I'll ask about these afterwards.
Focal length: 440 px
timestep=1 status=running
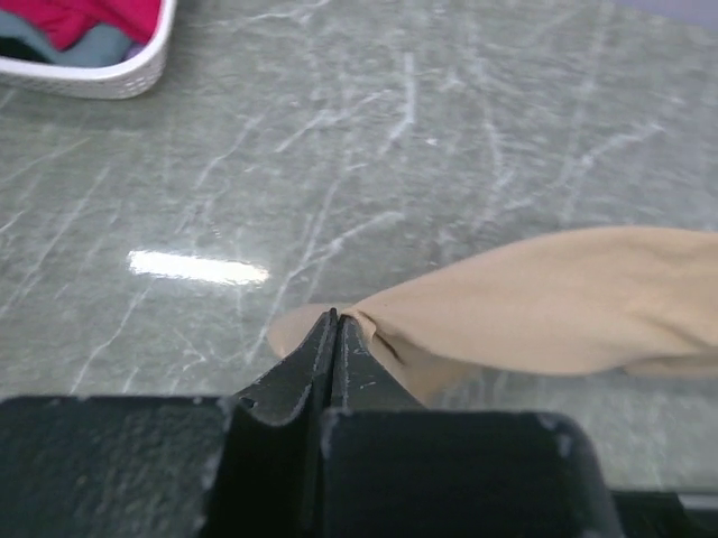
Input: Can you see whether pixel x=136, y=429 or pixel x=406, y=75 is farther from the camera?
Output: Pixel x=406, y=75 sits farther back.
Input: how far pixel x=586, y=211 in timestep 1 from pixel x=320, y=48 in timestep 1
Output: The distance is about 16.4 inches.
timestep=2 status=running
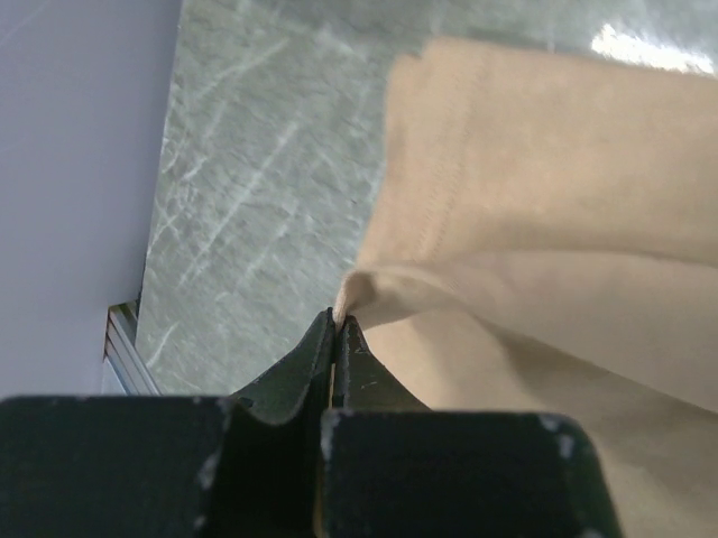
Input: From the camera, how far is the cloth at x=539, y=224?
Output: I'd say 5.5 inches.
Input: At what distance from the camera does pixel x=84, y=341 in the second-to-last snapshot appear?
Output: Roughly 17.6 inches from the viewpoint.
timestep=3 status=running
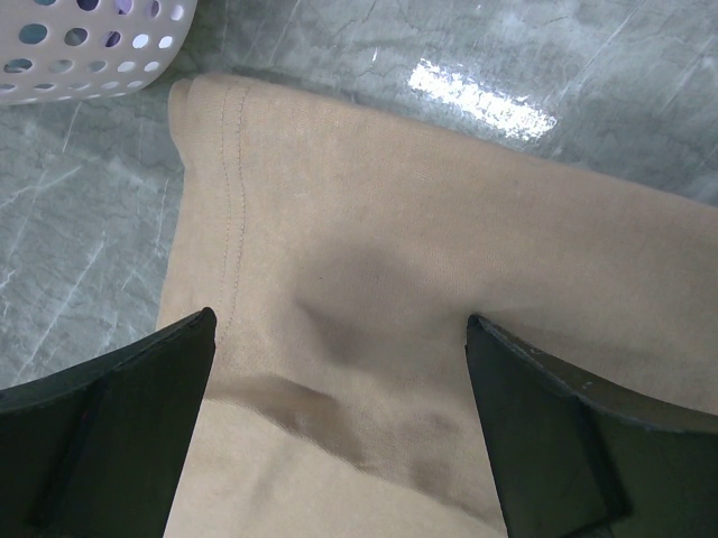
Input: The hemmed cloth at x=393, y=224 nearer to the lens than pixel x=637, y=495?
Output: no
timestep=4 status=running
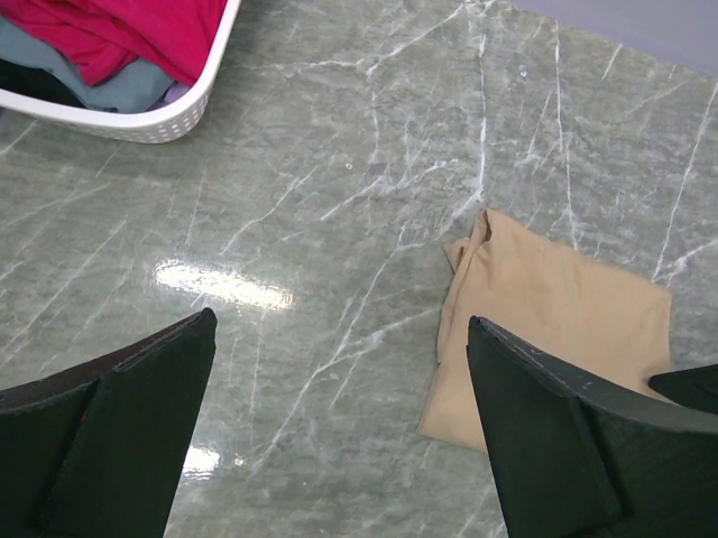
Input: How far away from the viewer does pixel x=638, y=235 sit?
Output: Estimated at 20.1 inches.
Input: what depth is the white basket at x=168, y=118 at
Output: It's roughly 13.8 inches from the lens.
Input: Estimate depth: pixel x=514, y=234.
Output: Roughly 17.3 inches from the viewpoint.
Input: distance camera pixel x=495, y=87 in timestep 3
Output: About 5.3 inches.
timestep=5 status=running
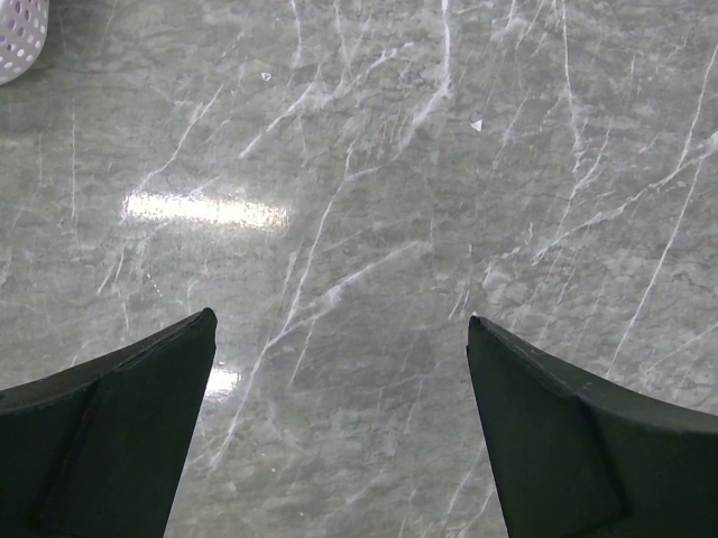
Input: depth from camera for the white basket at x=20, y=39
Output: Close to 11.0 inches.
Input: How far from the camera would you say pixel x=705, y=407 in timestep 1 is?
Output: Around 23.3 inches.
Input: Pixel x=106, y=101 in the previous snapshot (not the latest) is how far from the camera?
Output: About 15.2 inches.
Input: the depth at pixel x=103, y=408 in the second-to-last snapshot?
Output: Approximately 3.3 inches.
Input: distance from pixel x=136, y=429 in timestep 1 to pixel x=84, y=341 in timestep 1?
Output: roughly 19.4 inches
